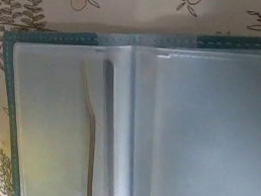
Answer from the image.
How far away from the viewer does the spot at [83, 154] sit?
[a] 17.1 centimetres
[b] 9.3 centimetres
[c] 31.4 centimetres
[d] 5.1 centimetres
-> a
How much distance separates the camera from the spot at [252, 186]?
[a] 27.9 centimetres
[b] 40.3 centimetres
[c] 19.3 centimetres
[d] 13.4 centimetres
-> d
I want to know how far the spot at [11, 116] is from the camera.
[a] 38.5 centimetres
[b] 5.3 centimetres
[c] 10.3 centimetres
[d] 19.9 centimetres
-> d
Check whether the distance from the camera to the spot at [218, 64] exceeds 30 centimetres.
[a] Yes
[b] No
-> b
